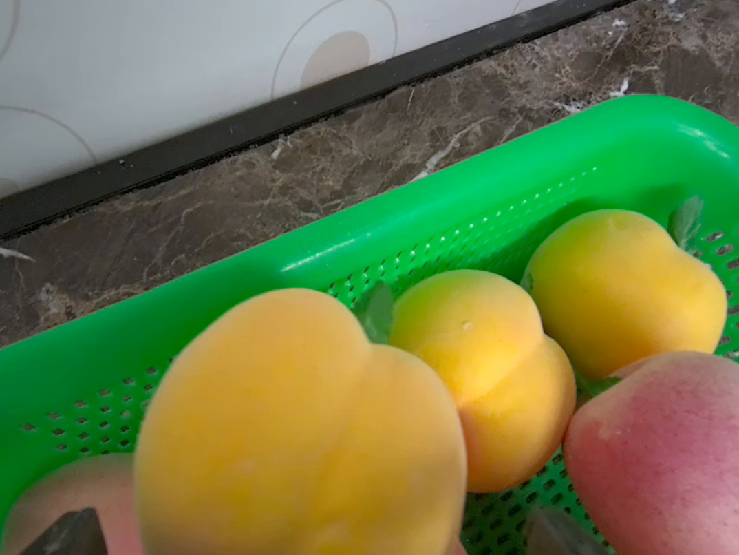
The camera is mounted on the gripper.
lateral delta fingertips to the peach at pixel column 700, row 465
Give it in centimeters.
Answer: Roughly 11.2 cm to the right for the peach at pixel column 700, row 465.
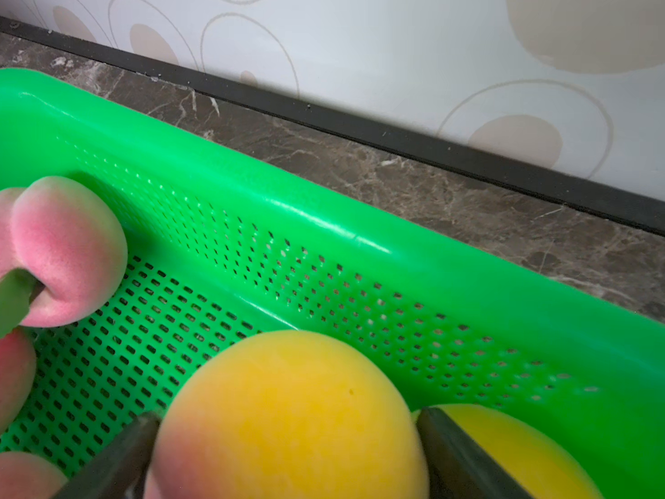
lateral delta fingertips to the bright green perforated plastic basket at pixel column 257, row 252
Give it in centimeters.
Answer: Roughly 1.6 cm to the left for the bright green perforated plastic basket at pixel column 257, row 252.
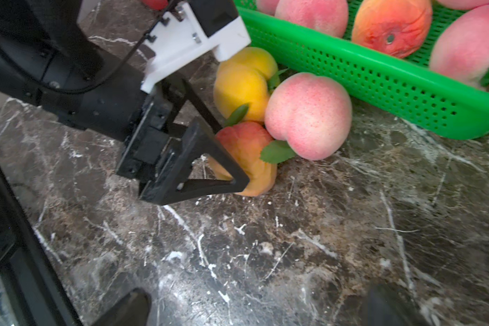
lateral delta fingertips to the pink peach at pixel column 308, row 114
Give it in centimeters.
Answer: Roughly 4.1 cm to the right for the pink peach at pixel column 308, row 114.
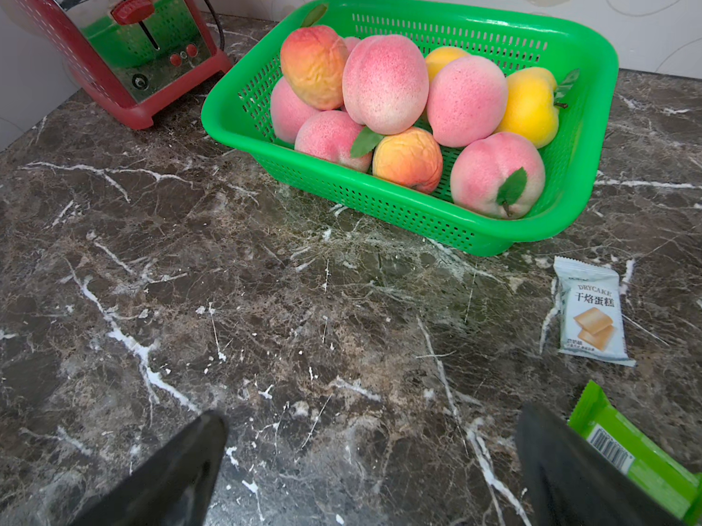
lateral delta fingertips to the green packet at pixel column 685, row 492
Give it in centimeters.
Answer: Roughly 19.9 cm to the right for the green packet at pixel column 685, row 492.
